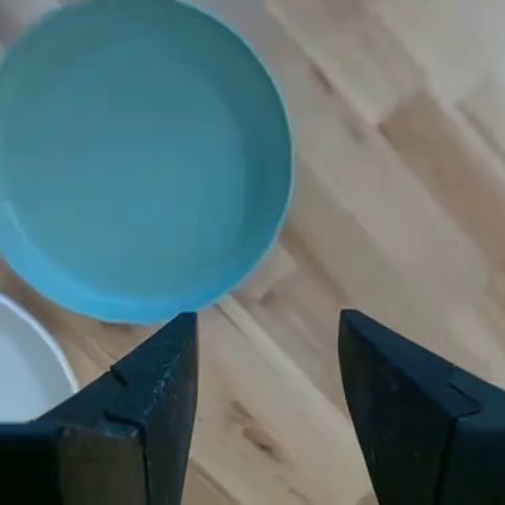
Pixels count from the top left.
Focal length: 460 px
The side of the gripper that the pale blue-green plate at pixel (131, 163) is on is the left.
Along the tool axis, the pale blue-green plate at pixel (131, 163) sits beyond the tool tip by 18.3 cm.
